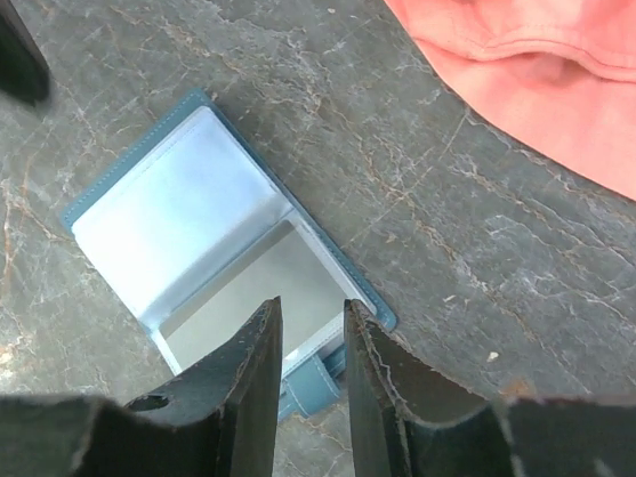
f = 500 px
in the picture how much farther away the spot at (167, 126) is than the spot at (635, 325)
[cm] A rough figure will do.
4 centimeters

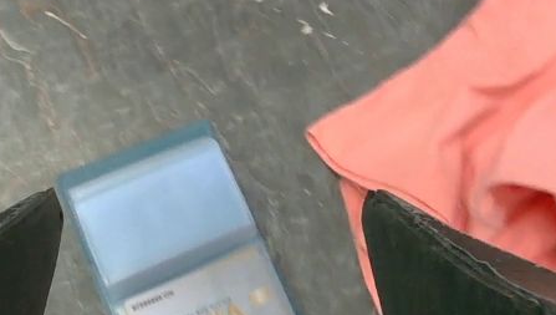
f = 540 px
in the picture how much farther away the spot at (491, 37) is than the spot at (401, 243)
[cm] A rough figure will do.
28 centimeters

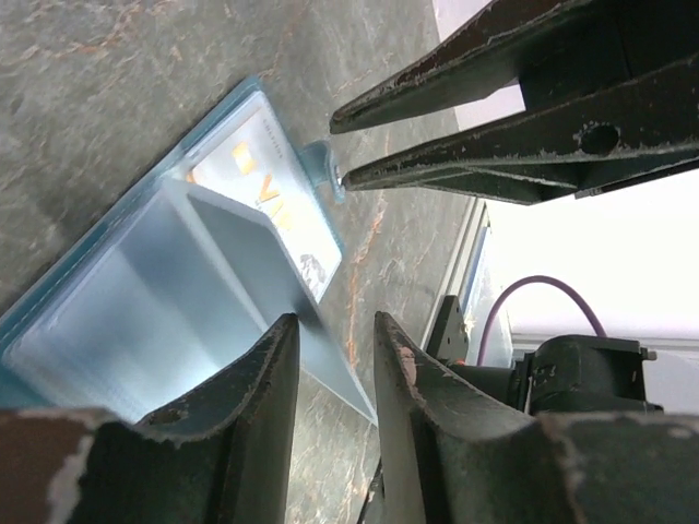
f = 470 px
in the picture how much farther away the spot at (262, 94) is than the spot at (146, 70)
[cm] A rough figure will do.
4 centimeters

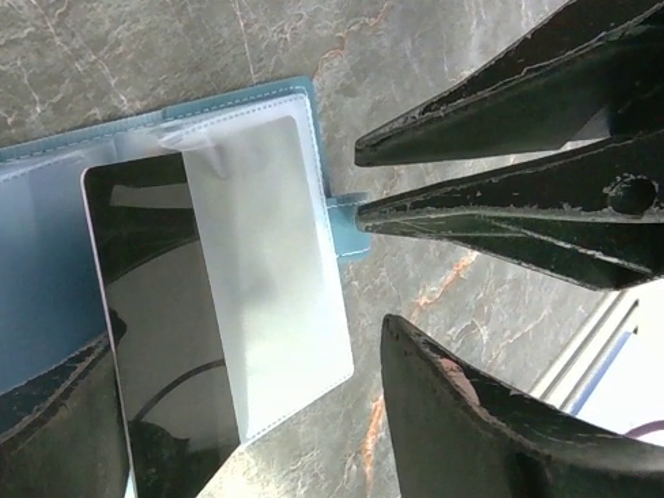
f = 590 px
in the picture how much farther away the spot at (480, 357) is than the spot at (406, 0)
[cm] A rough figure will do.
10 centimeters

